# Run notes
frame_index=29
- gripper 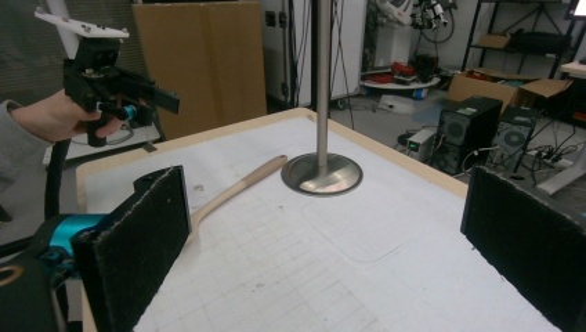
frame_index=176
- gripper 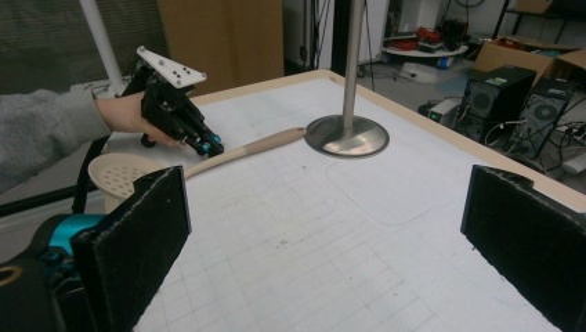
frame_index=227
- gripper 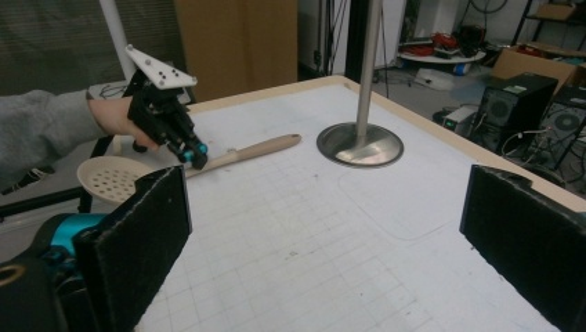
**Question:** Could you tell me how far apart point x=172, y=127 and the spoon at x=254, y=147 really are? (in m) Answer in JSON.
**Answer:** {"answer_m": 0.13}

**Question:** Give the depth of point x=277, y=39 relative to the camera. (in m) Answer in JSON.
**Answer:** {"answer_m": 2.01}

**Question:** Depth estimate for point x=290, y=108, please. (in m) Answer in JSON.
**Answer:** {"answer_m": 0.64}

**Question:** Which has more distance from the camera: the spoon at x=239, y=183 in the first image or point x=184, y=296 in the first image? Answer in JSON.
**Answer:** {"answer": "spoon at x=239, y=183 in the first image"}

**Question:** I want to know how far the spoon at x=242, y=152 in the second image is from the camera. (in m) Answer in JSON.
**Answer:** {"answer_m": 0.48}

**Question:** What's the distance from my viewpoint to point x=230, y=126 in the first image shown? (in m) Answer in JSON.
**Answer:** {"answer_m": 0.76}

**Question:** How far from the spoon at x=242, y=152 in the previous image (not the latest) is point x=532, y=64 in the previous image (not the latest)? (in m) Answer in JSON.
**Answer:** {"answer_m": 2.74}

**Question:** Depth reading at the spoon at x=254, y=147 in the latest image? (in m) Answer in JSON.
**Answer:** {"answer_m": 0.49}

